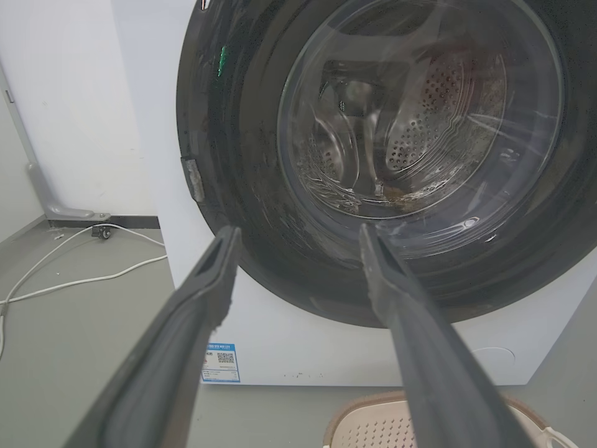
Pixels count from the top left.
camera-to-surface at (263, 321) distance: 19 in.
the surface at (530, 244) distance from lens: 14 in.
the surface at (122, 198) camera distance: 42 in.
the surface at (225, 94) z-depth: 11 in.
estimated 3D distance, the surface at (89, 158) to the surface at (225, 94): 36 in.
viewer distance to the surface at (69, 100): 35 in.
sensor-to-surface at (542, 175) distance: 13 in.
